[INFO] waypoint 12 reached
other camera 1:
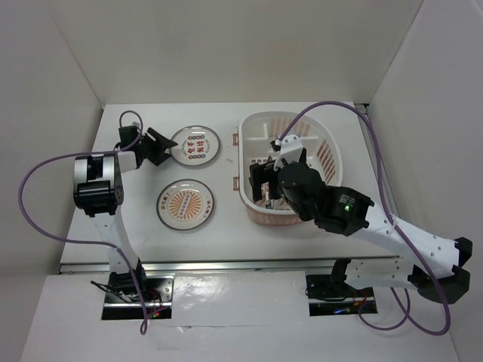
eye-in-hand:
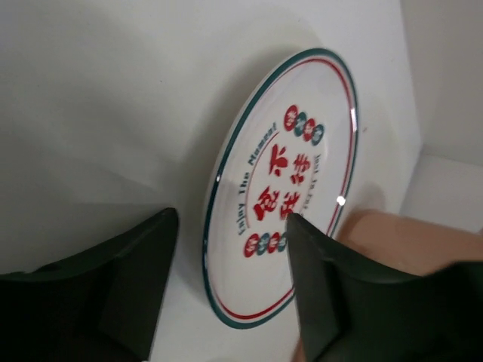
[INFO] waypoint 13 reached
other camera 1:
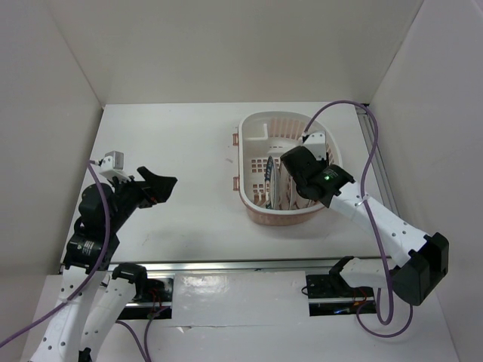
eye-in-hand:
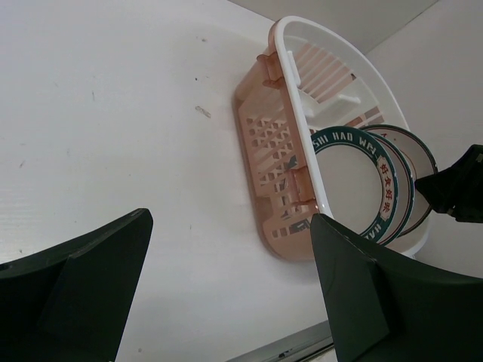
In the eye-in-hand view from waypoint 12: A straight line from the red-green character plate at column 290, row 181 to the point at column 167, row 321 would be 13.2cm long.
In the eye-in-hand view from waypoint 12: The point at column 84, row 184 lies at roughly 11.1cm from the camera.
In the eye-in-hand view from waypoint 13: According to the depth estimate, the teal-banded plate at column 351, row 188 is 43.5cm from the camera.
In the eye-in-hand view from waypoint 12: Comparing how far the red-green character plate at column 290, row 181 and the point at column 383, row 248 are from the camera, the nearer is the red-green character plate at column 290, row 181.
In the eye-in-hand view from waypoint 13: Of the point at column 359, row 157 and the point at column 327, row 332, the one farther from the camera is the point at column 327, row 332.
